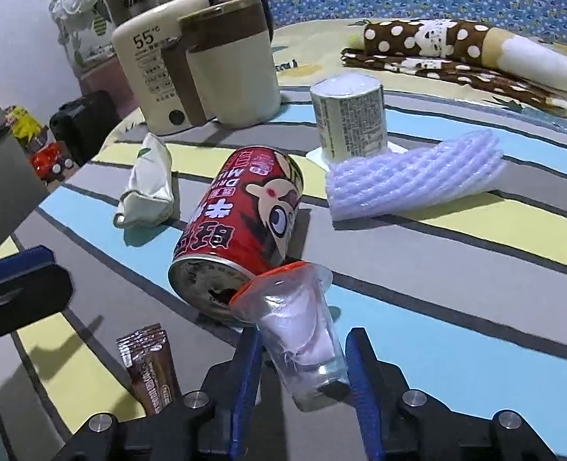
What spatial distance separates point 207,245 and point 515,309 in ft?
0.474

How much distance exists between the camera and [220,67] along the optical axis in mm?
281

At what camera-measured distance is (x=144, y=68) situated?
319mm

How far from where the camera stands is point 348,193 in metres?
0.175

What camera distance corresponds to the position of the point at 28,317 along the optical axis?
86 millimetres

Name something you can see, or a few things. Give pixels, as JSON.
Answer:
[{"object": "clear plastic cup", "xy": [300, 330]}]

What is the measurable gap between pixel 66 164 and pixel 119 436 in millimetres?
1292

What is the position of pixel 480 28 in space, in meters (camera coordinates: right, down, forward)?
(0.366, -0.399, 0.444)

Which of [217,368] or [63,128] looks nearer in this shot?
[217,368]

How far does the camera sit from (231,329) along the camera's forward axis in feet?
0.505

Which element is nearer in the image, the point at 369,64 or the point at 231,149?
the point at 231,149

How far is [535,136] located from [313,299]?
264mm

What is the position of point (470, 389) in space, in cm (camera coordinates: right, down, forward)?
(7.6, 6.3, 10.3)

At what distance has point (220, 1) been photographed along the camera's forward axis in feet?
1.063

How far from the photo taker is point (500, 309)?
4.88 inches

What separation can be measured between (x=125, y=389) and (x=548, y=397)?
20.2cm

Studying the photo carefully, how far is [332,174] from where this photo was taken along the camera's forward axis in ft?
0.583
